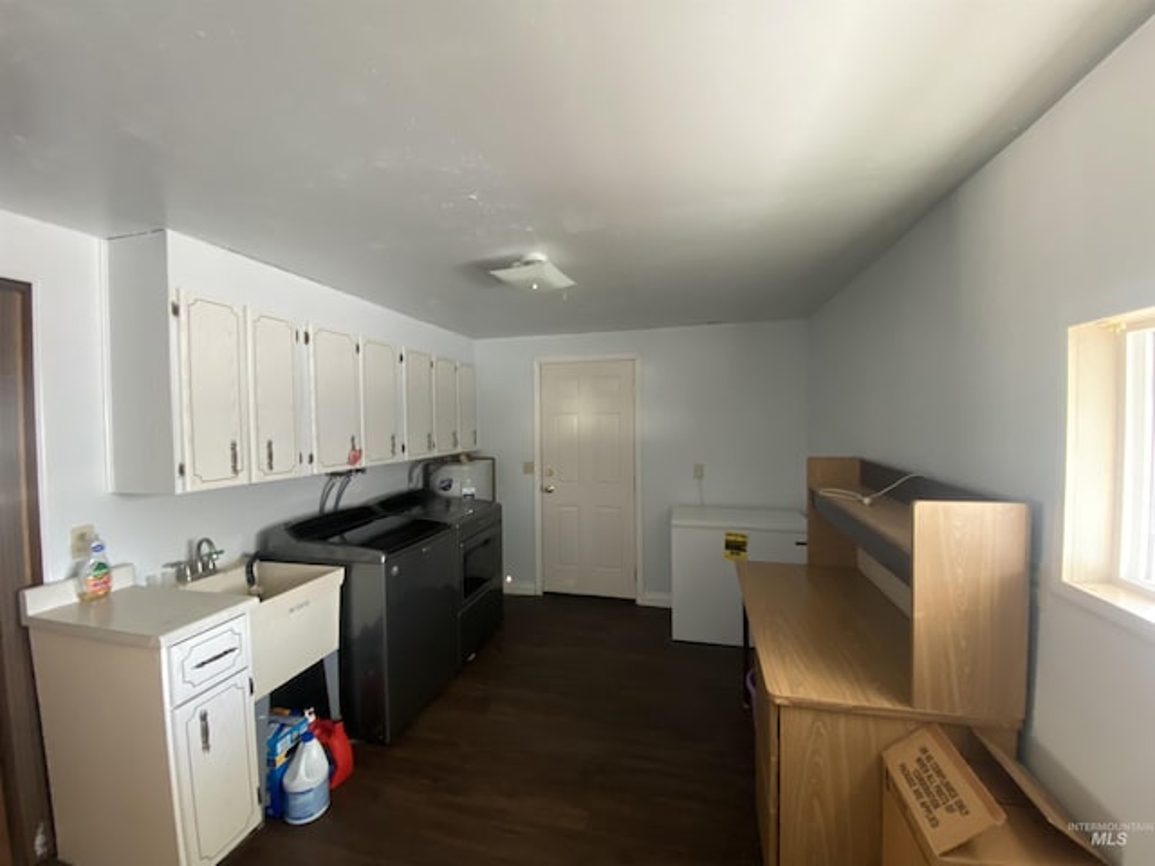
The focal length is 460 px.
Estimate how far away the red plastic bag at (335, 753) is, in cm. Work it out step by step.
Edges: (316, 717), (340, 786)
Actual span ≈ 32.2 cm
Span in the image = √((340 - 316)² + (786 - 717)²) = 73 px
Distance = focal length × actual span / span in the image = 460 × 32.2 / 73 = 202.9 cm
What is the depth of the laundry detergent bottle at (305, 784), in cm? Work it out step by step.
Edges: (306, 731), (305, 825)
Actual span ≈ 37.4 cm
Span in the image = √((306 - 305)² + (825 - 731)²) = 94 px
Distance = focal length × actual span / span in the image = 460 × 37.4 / 94 = 183.0 cm
